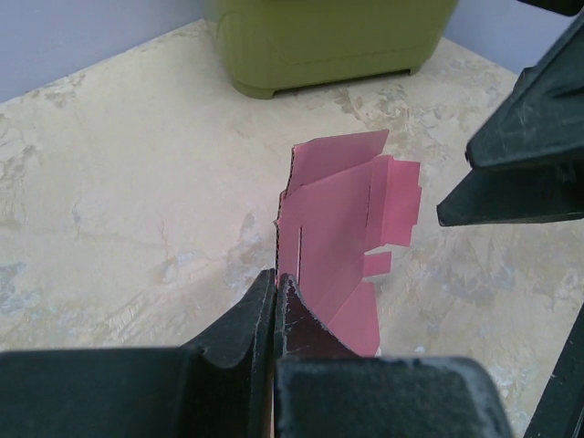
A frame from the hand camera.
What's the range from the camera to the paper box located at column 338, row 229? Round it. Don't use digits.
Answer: Twenty-three centimetres.
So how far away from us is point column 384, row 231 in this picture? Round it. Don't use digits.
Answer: Thirty centimetres.
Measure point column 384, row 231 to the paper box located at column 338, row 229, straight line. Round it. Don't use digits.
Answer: Nine centimetres.
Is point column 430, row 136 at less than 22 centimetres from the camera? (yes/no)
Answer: No.
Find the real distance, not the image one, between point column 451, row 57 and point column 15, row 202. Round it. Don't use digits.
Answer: Sixty-eight centimetres.
